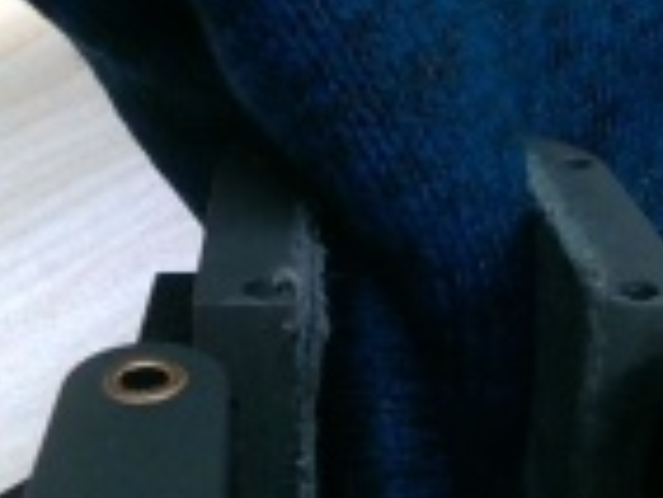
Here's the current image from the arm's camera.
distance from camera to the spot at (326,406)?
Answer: I'd estimate 9.1 cm.
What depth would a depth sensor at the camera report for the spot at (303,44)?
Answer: The spot at (303,44) sits about 8.3 cm away.
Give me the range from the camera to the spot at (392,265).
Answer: Looks like 9.0 cm.
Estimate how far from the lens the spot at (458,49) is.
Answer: 8.9 cm from the camera.
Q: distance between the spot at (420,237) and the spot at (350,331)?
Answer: Estimated: 1.1 cm.
